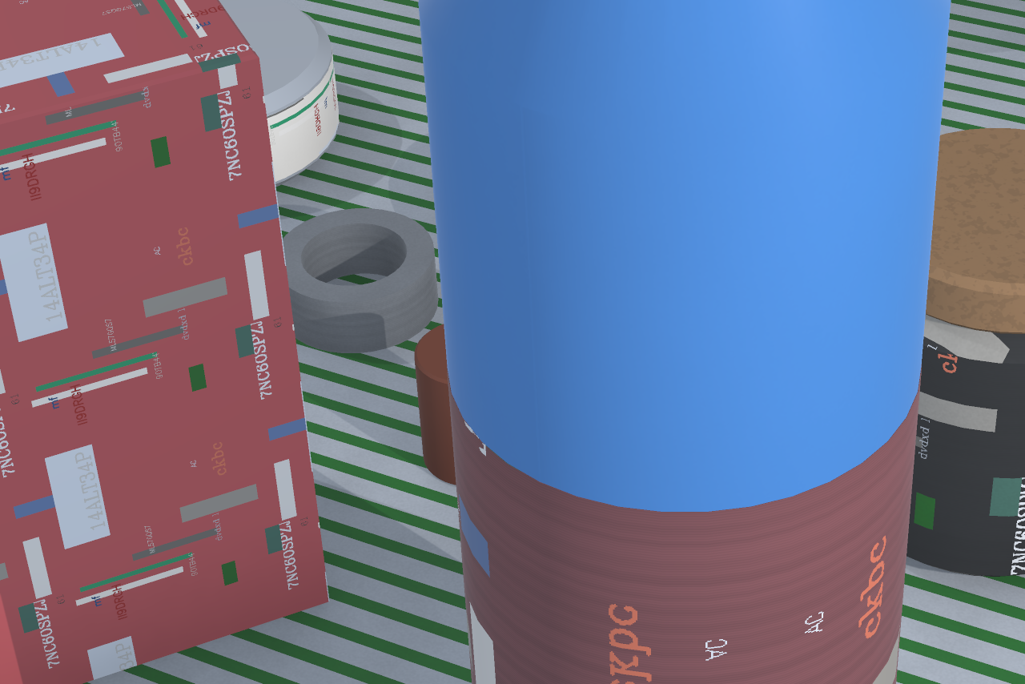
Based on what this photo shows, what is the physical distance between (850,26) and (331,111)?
430mm

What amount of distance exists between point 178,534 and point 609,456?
20.5cm

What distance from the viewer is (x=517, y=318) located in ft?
1.27

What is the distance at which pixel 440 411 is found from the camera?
626 mm

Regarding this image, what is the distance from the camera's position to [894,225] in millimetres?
380

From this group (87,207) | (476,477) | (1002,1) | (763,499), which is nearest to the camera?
(763,499)

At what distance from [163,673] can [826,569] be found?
0.23 metres

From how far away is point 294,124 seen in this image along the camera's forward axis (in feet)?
2.46

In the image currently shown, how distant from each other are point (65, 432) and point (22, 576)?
0.04m

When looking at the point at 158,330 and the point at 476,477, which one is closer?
the point at 476,477

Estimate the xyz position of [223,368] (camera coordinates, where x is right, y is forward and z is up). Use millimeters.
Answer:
(-68, 549, -6)

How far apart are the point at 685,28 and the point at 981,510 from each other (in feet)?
0.87

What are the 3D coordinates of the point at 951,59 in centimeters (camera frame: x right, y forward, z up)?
(15.3, 80.6, 9.8)

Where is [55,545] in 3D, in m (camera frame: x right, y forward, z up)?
(-0.110, 0.558, -0.049)

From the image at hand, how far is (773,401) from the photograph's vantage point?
38.6cm

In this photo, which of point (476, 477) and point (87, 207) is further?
point (87, 207)

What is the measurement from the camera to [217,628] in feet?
1.95

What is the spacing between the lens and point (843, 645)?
433 millimetres

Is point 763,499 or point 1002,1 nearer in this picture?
point 763,499

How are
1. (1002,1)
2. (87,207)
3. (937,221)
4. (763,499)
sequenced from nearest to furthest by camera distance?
(763,499) < (87,207) < (937,221) < (1002,1)

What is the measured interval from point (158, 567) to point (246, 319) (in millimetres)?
73

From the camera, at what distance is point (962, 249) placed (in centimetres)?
55.6

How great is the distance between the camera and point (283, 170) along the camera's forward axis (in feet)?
2.48
